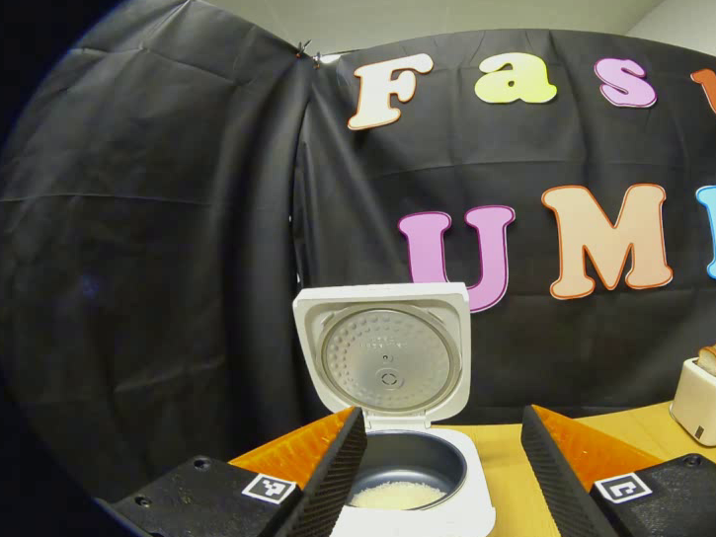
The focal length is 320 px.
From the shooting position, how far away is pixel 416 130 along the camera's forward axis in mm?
792

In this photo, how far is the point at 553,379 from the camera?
61.6cm

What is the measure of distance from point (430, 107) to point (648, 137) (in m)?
0.61

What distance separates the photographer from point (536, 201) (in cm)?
63.5

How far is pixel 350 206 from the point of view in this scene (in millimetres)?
871

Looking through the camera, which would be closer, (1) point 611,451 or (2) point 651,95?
(1) point 611,451

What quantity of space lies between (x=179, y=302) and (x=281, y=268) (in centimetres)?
31.4

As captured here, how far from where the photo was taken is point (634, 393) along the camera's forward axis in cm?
50.3

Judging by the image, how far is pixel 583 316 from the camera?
1.922 ft

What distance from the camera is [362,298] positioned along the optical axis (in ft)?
1.26

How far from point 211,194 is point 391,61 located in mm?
738

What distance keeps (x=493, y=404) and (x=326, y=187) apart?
80.9 centimetres

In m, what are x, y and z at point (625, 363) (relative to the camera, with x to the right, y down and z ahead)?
(0.627, 0.273, 0.526)

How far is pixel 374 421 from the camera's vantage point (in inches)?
17.61

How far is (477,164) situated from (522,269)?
321 millimetres

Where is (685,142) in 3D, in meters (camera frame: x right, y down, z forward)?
(0.811, -0.399, 0.413)

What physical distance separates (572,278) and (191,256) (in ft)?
2.75

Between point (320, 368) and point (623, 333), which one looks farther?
point (623, 333)

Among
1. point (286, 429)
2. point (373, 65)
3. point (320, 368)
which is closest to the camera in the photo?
point (320, 368)

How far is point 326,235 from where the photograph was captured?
863mm

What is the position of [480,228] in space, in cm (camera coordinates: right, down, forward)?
(28.8, -11.0, 70.4)

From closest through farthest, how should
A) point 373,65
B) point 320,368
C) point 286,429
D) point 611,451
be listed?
1. point 611,451
2. point 320,368
3. point 286,429
4. point 373,65
